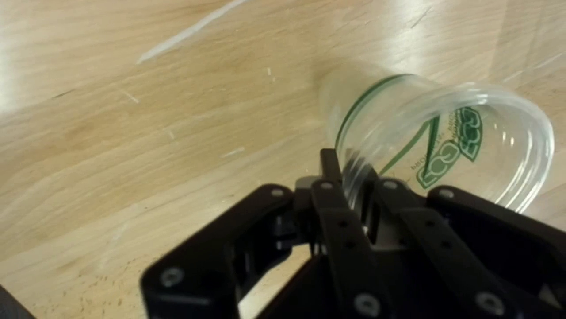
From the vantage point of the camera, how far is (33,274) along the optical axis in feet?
0.756

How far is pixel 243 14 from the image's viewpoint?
20.6 cm

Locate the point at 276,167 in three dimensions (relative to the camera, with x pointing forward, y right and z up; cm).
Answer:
(24.5, -0.5, -0.5)

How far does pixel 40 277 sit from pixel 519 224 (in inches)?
11.30

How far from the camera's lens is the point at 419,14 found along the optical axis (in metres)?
0.231

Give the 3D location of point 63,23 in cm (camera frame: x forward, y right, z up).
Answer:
(18.7, -12.7, 7.9)

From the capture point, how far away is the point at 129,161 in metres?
0.220

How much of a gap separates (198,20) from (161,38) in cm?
2.6

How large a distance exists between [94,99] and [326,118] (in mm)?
150

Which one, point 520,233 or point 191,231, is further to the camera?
point 191,231

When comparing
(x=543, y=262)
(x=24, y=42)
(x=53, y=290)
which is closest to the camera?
(x=543, y=262)

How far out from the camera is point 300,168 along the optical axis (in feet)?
0.818

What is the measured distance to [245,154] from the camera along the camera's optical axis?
23.6cm

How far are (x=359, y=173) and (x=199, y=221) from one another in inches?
5.73

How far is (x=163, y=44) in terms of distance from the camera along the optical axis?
0.662 ft

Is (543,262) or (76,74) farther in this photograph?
(76,74)

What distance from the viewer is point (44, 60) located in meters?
0.191

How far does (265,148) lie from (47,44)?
14.5 cm

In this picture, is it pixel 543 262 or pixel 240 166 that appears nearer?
pixel 543 262

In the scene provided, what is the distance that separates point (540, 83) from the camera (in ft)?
0.898

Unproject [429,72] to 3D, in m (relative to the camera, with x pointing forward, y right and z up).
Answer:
(0.247, 0.111, 0.067)

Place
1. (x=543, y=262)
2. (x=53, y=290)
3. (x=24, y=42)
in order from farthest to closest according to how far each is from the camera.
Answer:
(x=53, y=290)
(x=24, y=42)
(x=543, y=262)

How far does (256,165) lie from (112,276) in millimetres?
137
